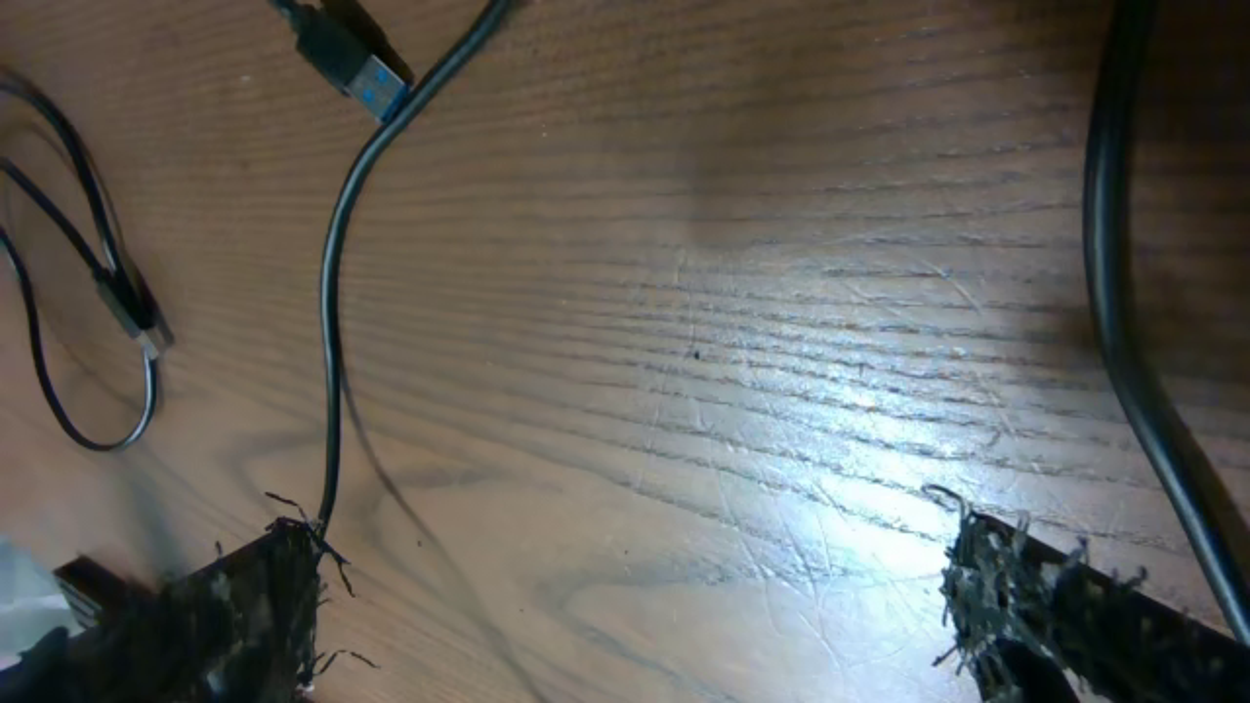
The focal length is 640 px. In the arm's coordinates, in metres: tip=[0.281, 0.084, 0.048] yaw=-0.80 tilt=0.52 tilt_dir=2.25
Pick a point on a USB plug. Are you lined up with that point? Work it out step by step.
USB plug: at (333, 47)
Spot straight below the gripper: (754, 416)
Gap right in the image ≈ -0.115 m
Gap up in the image ≈ 0.080 m
Image right, in the arm's axes = (cos(yaw), sin(yaw)) = (cos(-0.80), sin(-0.80)) = (0.697, -0.717)
Image up, in the arm's axes = (-sin(yaw), cos(yaw)) = (0.717, 0.697)
Move = gap right × image right + gap up × image up = -0.115 × (0.697, -0.717) + 0.080 × (0.717, 0.697) = (-0.023, 0.138) m
New position = tip + move = (0.281, 0.084) + (-0.023, 0.138) = (0.258, 0.222) m
Length of the move = √((-0.023)² + 0.138²) = 0.140 m
Lined up (within 0.02 m)? 0.140 ≥ 0.02, so no
